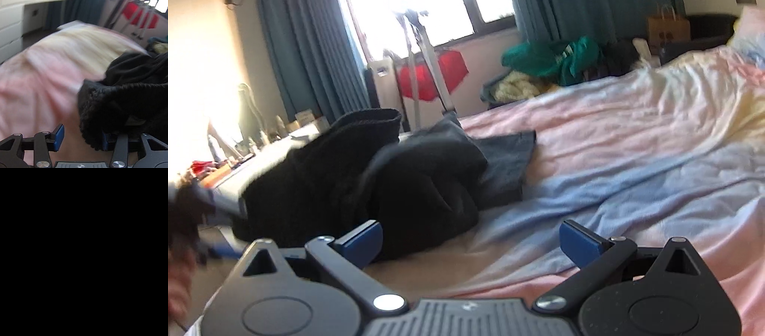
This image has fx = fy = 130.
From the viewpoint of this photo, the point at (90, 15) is 61.7 inches away.
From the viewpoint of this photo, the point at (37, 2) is 39.4 inches away.
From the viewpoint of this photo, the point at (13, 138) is 3.2 inches away.
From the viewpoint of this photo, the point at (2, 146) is 2.7 inches away.
